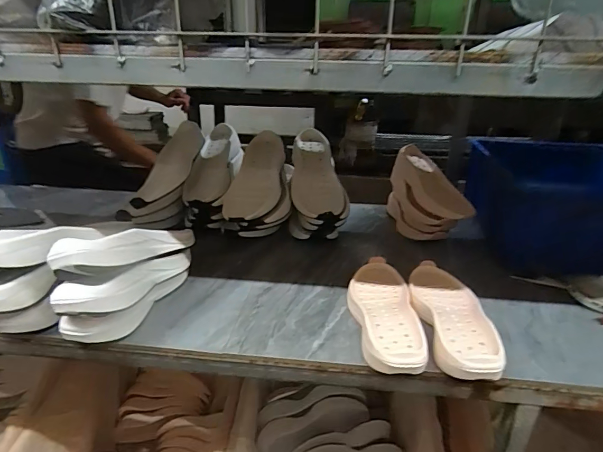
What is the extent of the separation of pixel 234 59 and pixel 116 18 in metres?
0.12

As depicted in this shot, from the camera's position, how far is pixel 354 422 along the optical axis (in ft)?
3.42

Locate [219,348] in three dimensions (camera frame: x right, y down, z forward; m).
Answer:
(-0.114, 0.171, 0.546)

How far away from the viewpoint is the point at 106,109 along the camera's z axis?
1271mm

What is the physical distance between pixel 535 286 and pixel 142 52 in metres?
0.70

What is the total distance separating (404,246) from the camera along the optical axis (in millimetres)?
876

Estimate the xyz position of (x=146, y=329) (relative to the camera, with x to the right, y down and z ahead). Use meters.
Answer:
(-0.232, 0.155, 0.585)

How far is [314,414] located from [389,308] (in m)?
0.59

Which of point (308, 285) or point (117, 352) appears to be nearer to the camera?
point (117, 352)

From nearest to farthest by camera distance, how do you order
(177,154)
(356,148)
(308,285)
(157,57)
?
1. (157,57)
2. (308,285)
3. (177,154)
4. (356,148)

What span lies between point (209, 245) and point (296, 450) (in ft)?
1.92

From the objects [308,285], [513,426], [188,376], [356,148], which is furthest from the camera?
[356,148]

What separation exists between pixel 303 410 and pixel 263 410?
110 mm

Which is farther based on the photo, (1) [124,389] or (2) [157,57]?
(1) [124,389]

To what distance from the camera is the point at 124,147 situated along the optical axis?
1.39 meters

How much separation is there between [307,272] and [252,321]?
0.660 feet

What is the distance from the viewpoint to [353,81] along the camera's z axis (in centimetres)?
37.9

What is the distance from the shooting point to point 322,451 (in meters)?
0.98

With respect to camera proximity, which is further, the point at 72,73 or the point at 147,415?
the point at 147,415

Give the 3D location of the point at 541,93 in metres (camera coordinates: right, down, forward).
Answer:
(0.227, -0.126, 0.369)

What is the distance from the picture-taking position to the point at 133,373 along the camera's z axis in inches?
51.59

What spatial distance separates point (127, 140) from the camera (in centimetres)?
136.5

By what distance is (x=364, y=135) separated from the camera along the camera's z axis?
167.0 cm
